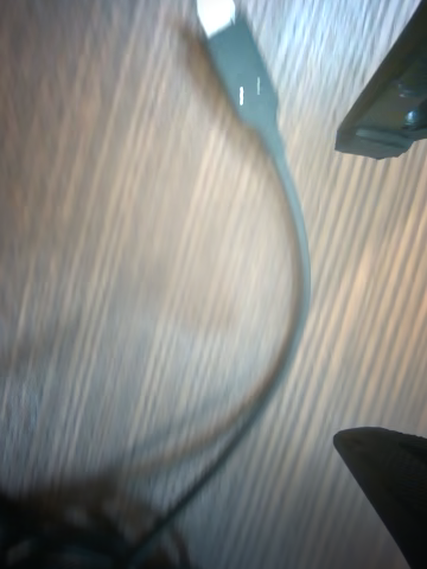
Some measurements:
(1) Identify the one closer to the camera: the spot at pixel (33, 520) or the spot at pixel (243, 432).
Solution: spot at pixel (33, 520)
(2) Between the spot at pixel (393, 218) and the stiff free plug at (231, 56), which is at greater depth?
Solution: spot at pixel (393, 218)
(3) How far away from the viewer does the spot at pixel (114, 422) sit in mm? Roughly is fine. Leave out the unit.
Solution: 105
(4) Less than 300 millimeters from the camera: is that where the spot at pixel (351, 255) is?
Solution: yes
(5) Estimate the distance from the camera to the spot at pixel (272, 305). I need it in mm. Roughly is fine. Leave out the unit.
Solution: 123
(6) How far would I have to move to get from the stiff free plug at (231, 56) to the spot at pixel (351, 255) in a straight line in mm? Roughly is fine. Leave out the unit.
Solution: 76
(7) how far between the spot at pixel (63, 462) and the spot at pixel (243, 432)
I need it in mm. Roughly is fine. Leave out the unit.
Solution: 57
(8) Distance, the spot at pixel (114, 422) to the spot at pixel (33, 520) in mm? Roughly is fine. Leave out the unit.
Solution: 32
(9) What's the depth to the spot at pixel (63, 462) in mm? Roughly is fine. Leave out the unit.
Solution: 100
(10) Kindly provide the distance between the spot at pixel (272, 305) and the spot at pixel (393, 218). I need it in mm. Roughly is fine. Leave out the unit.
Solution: 60
